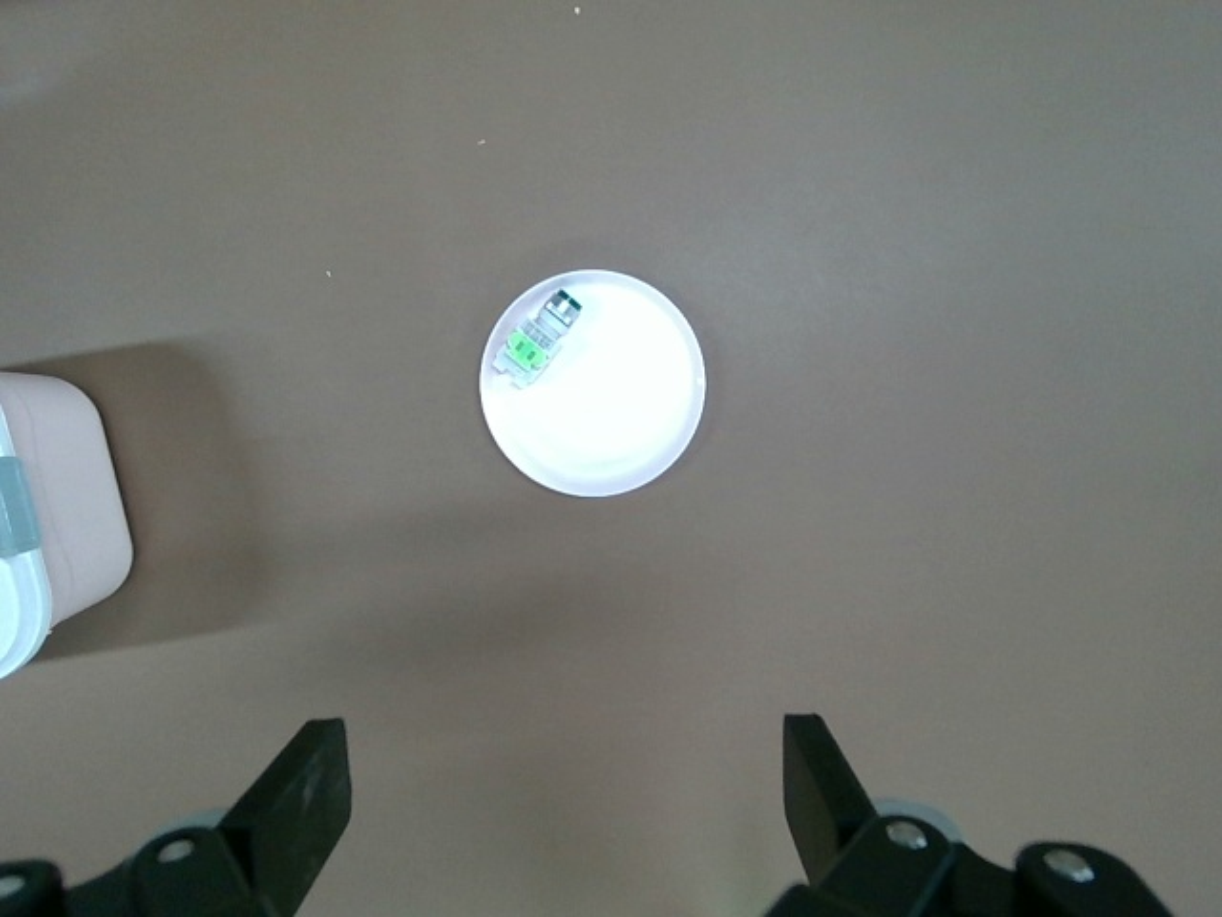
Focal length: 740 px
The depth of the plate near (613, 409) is 62.0 centimeters.
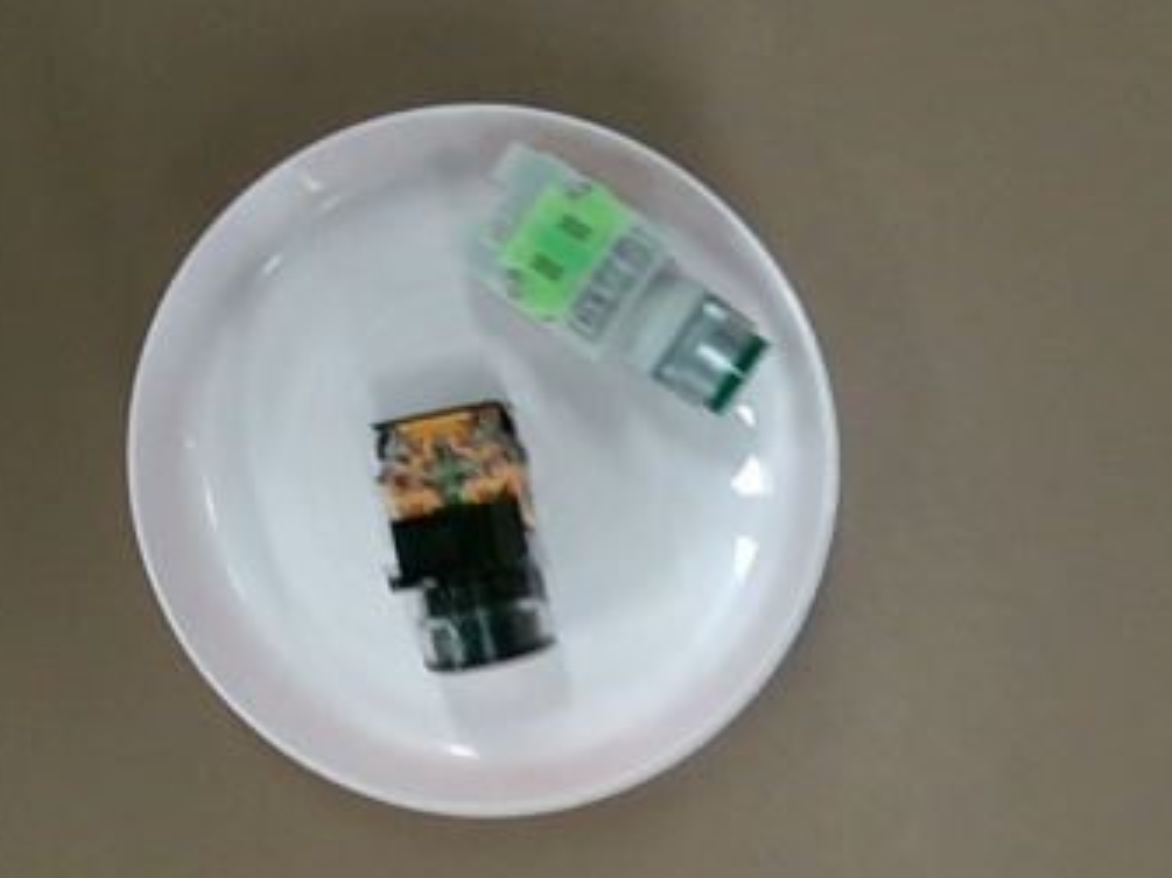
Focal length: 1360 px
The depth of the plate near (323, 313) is 36.1 centimeters.
